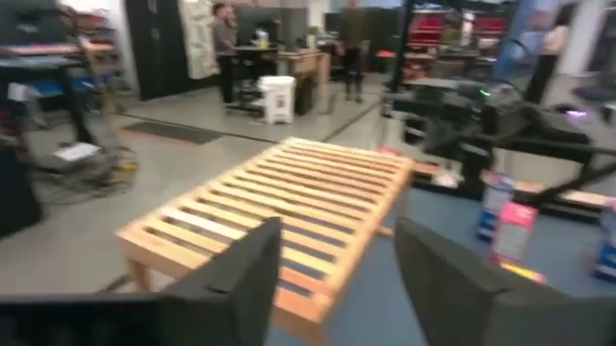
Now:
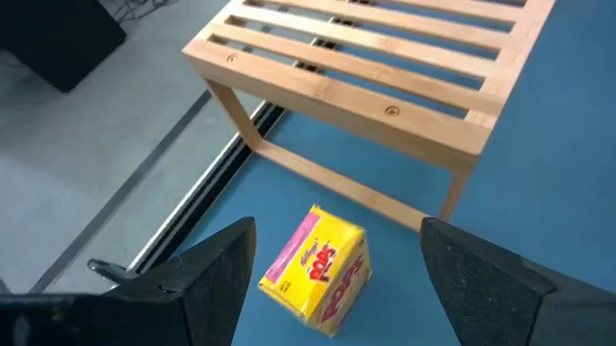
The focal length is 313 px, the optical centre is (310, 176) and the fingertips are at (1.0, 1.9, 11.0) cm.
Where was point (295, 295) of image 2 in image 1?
out of view
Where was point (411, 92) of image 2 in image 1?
[288, 282]
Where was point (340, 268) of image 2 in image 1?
out of view
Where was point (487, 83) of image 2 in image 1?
[329, 277]
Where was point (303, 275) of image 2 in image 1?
out of view
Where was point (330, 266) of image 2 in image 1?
out of view
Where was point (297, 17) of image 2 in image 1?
[225, 227]
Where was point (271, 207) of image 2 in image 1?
out of view
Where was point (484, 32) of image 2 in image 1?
[332, 247]
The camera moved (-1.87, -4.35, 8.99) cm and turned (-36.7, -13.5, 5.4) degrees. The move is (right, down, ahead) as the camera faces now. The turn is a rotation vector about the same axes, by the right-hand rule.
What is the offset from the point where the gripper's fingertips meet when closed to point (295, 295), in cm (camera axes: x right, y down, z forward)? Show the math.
Match in image 1: out of view, so can't triangulate
Estimated depth ≈ 19.2 cm
Right of the camera = (x - centre x) · depth / focal length = (295 - 310) · 19.2 / 313 = -0.9 cm
Down from the camera = (y - centre y) · depth / focal length = (295 - 176) · 19.2 / 313 = 7.3 cm
Offset = (right, down, depth) - fingertips = (-0.9, 7.3, 19.2) - (1.0, 1.9, 11.0) = (-1.9, 5.4, 8.2) cm
Between the fingers? no
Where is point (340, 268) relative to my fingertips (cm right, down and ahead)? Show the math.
Match in image 1: out of view, so can't triangulate
Estimated depth ≈ 20.0 cm
Right of the camera = (x - centre x) · depth / focal length = (340 - 310) · 20.0 / 313 = 1.9 cm
Down from the camera = (y - centre y) · depth / focal length = (268 - 176) · 20.0 / 313 = 5.9 cm
Offset = (right, down, depth) - fingertips = (1.9, 5.9, 20.0) - (1.0, 1.9, 11.0) = (0.9, 4.0, 9.0) cm
Between the fingers? no
